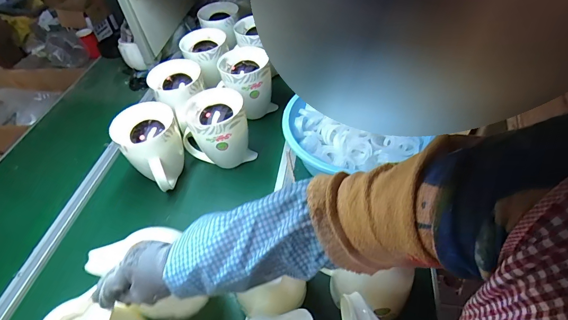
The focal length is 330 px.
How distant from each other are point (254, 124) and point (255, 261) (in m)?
0.740

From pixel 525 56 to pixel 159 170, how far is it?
3.996 ft

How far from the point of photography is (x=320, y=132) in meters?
0.883

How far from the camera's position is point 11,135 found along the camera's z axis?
1438mm

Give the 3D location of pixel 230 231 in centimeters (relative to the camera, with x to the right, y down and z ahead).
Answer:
(-6.3, 8.5, 39.1)

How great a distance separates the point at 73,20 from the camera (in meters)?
1.709

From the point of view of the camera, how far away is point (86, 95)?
3.966ft

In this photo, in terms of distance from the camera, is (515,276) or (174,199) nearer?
(515,276)

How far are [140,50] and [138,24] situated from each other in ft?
0.371

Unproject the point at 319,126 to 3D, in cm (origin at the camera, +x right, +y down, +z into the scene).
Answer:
(9.6, -8.9, 89.2)

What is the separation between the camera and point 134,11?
1.113 metres

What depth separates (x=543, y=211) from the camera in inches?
8.43

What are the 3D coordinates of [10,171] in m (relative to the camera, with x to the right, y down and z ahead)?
(-0.936, 0.039, 1.136)

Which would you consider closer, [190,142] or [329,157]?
[329,157]

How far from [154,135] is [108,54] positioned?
974mm

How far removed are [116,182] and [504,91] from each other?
1.376 meters

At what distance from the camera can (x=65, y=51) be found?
5.167 feet

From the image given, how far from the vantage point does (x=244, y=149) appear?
3.023 feet

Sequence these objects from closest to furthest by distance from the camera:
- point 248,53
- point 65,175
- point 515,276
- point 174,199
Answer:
point 515,276, point 174,199, point 248,53, point 65,175

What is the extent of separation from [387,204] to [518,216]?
10.4cm

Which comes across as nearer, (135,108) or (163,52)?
(135,108)

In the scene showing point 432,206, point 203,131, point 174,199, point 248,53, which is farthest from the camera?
point 248,53

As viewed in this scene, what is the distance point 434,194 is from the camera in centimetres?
28.2
